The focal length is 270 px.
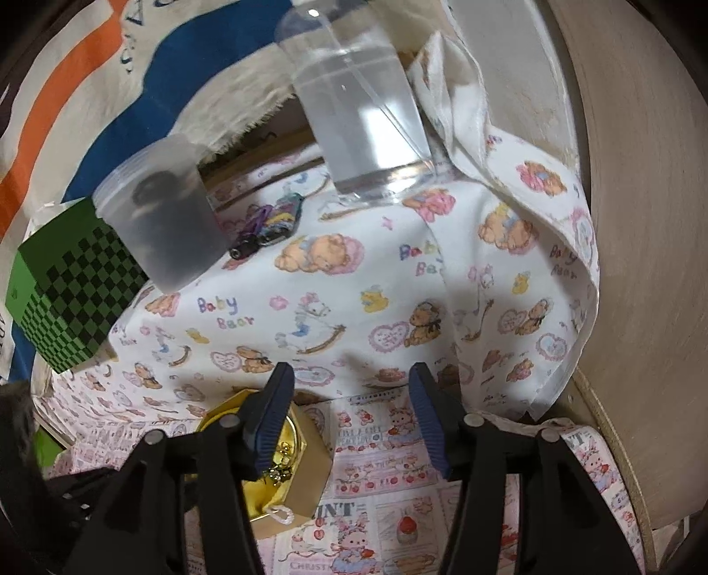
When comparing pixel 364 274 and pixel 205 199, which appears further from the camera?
pixel 205 199

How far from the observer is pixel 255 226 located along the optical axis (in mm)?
180

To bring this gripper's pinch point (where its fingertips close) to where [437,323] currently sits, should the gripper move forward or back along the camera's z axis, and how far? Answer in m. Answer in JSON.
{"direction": "forward", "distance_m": 0.054}

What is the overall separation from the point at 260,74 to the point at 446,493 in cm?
31.5

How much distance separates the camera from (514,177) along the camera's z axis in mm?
120

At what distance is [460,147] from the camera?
129 millimetres

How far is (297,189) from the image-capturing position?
0.726 feet

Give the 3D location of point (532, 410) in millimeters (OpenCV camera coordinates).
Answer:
(203, 126, 236)

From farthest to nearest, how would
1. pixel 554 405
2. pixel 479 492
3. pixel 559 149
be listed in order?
pixel 554 405
pixel 559 149
pixel 479 492

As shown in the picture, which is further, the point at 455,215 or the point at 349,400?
the point at 349,400

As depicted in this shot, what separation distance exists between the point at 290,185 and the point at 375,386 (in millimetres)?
190

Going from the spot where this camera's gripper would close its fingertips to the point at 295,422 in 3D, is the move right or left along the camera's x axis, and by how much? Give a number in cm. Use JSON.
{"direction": "left", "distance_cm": 4.1}

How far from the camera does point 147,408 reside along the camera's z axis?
0.243 m

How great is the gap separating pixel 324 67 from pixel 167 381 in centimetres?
28.6

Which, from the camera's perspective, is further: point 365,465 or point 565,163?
point 365,465

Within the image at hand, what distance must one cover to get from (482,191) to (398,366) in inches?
5.31

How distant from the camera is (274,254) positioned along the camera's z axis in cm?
15.0

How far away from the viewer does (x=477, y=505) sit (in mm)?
43

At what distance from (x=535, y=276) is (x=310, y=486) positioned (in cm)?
21.0

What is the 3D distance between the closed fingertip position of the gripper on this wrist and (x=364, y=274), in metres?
0.054

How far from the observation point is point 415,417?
0.193 meters

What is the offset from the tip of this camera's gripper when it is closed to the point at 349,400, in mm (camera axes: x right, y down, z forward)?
(-3, 51, 92)

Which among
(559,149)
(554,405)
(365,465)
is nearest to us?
(559,149)

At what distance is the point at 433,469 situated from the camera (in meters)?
0.154

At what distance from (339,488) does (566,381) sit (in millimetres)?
215

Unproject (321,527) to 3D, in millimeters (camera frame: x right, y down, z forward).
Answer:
(-21, 153, 132)

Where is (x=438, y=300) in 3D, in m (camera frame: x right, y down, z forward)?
(0.056, 0.001, 0.170)
